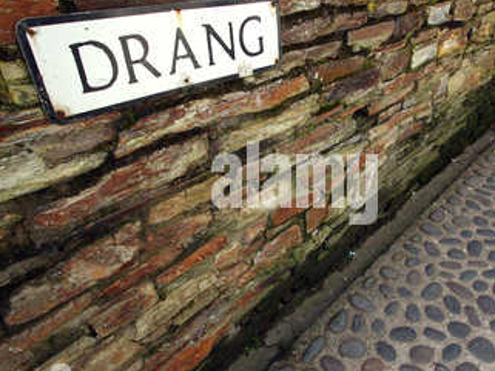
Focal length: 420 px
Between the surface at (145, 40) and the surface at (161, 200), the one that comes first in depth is the surface at (145, 40).
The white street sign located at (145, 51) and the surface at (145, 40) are 19 mm apart.
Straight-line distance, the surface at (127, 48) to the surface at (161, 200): 326 mm.
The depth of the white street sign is 771 mm.
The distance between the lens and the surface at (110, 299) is 925 mm.
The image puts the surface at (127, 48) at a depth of 750 mm.
